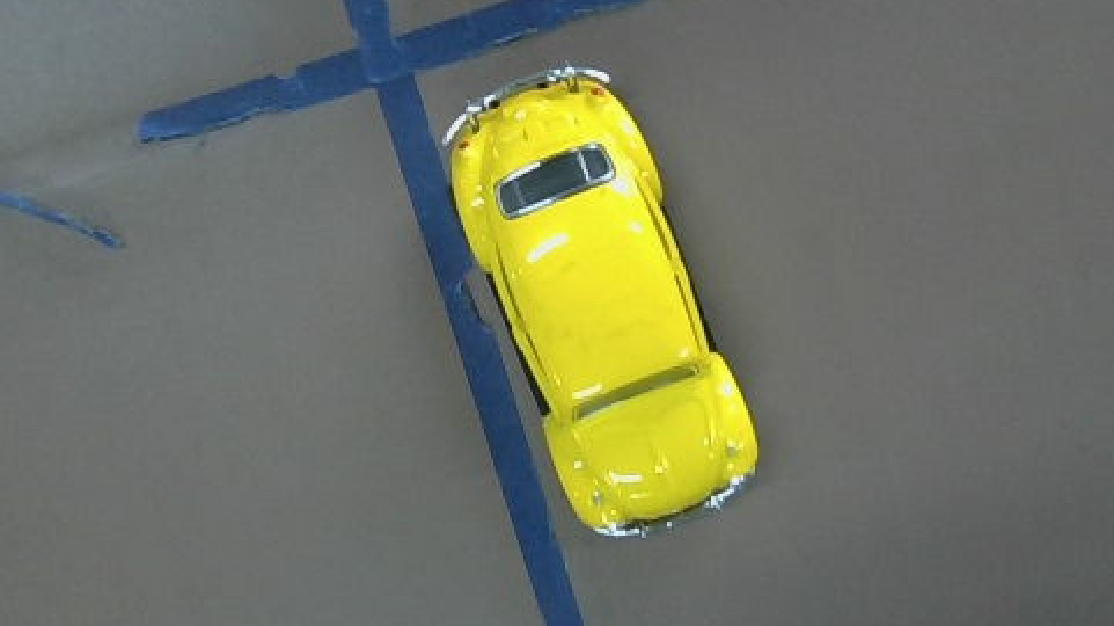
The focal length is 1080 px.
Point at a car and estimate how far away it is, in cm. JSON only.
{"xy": [554, 177], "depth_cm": 23.8}
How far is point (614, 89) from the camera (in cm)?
26.5
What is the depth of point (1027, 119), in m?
0.263
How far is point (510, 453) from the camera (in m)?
0.279
